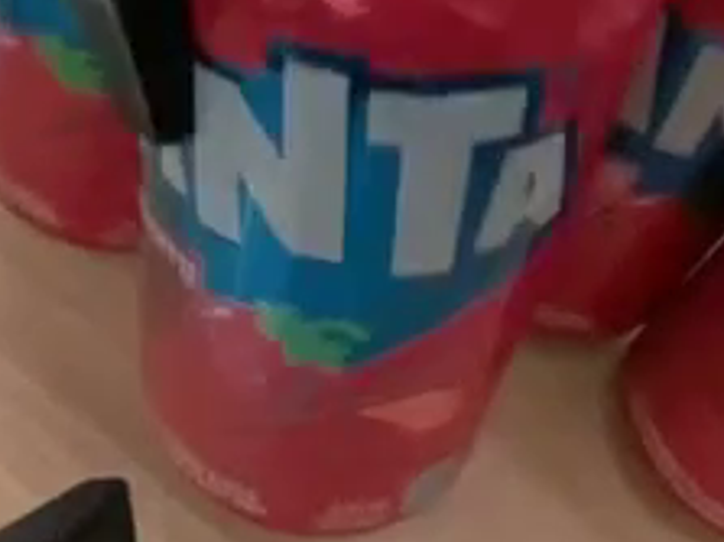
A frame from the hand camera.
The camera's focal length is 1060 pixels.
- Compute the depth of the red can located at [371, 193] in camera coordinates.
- The red can located at [371, 193] sits about 128 millimeters away.
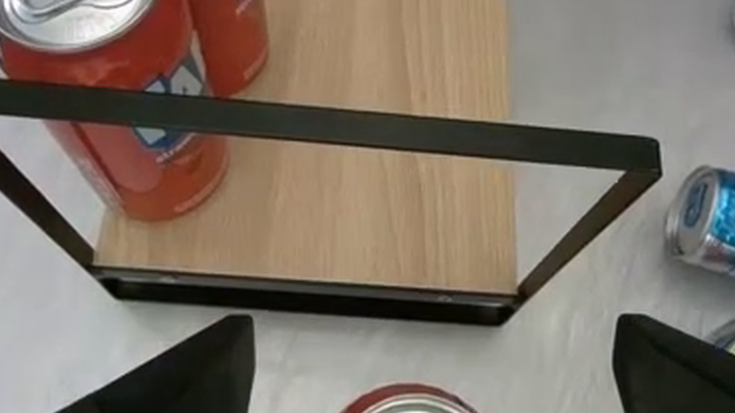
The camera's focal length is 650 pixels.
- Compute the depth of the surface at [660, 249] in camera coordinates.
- The surface at [660, 249] sits about 360 millimeters away.
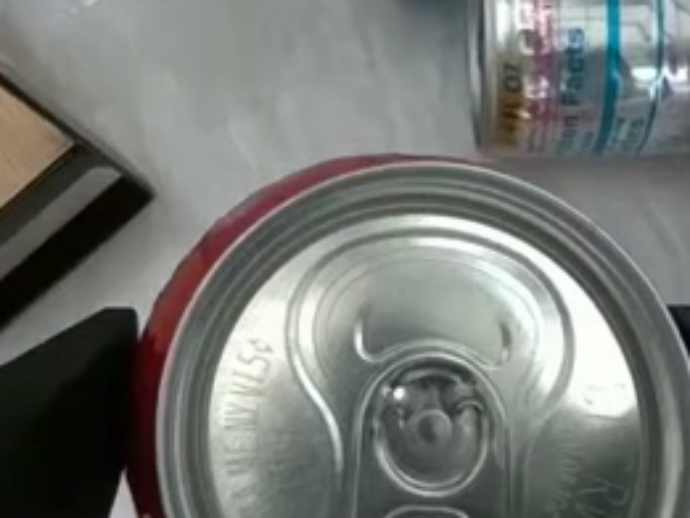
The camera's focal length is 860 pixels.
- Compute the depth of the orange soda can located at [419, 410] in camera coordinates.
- The orange soda can located at [419, 410] sits about 89 millimeters away.
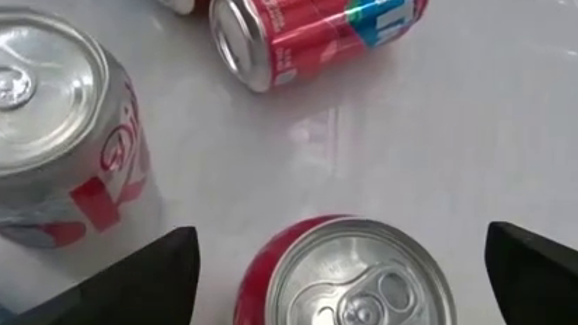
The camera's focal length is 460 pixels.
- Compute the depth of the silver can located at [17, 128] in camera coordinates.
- The silver can located at [17, 128] sits about 121 millimeters away.
